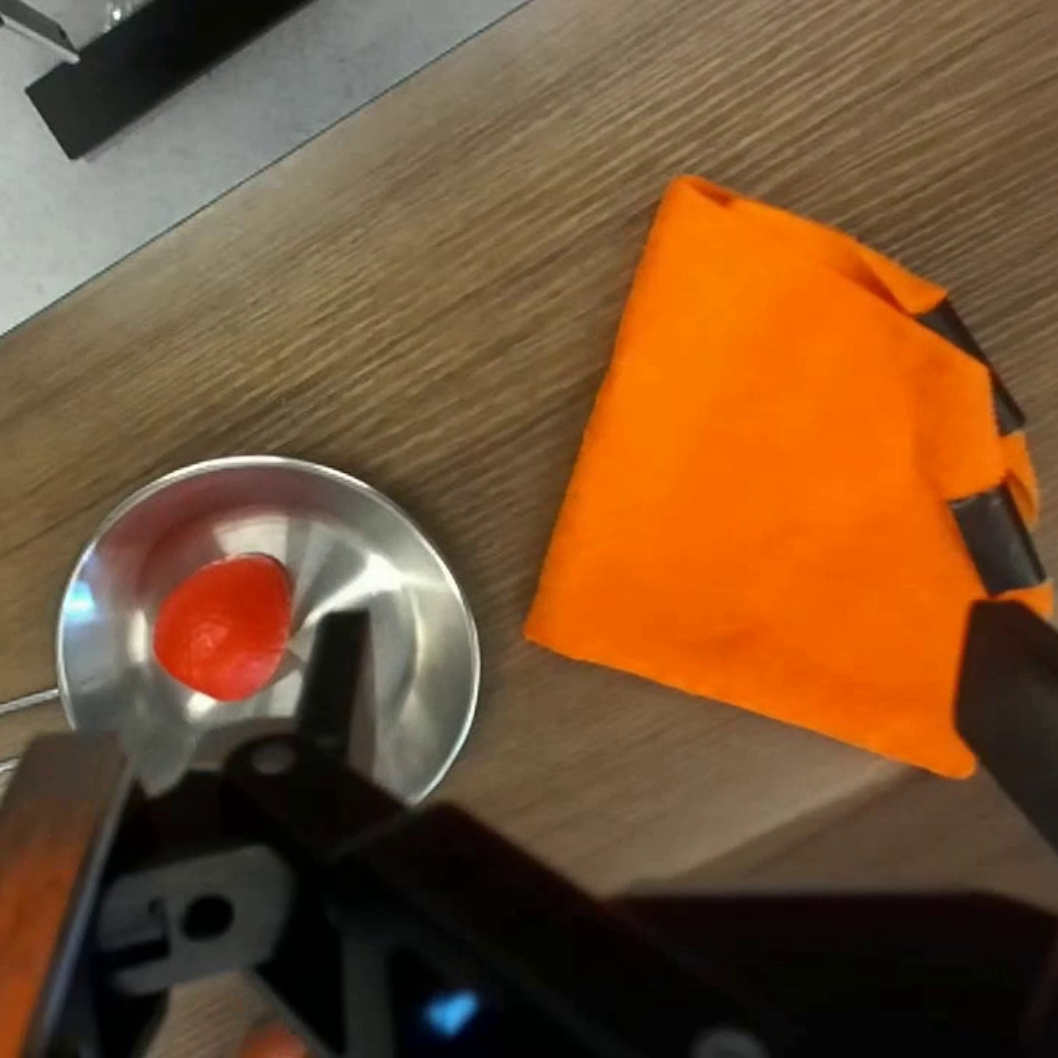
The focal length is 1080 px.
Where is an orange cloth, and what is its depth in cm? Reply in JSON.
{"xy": [772, 485], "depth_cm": 36.0}
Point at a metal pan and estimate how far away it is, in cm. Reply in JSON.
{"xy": [419, 634], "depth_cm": 37.6}
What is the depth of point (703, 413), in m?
0.354
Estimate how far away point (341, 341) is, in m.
0.354
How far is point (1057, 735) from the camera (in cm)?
13.7
